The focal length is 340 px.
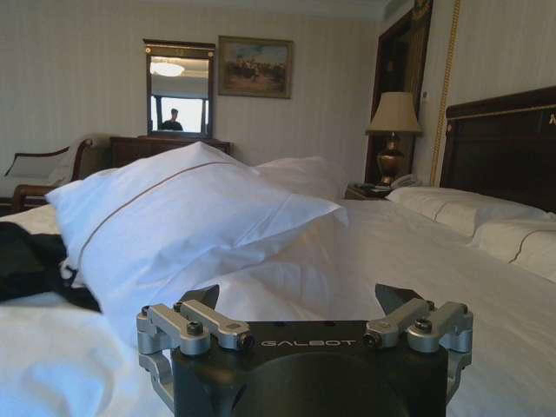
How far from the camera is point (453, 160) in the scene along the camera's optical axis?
2.182 m

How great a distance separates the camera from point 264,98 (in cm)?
377.1

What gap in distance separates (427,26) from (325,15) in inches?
54.21

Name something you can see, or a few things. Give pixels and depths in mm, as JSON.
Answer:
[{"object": "shirt", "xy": [31, 265], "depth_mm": 585}]

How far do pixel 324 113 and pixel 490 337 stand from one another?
3.512 metres

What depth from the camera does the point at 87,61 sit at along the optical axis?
355.9cm

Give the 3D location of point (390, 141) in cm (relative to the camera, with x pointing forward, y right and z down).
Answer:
(272.8, 88.0, -57.2)

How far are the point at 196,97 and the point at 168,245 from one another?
3.579 meters

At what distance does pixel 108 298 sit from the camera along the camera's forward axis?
1.521 ft

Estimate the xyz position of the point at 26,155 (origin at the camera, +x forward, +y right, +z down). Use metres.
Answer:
(3.635, -2.713, -0.620)

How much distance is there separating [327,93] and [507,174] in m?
2.461

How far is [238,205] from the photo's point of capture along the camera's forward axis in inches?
18.79

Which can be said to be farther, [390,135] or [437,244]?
[390,135]

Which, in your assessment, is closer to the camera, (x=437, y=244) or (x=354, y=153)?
(x=437, y=244)

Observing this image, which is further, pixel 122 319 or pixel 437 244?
pixel 437 244

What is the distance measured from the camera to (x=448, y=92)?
2325mm

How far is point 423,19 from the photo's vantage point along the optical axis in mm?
2689

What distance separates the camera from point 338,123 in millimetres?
3875
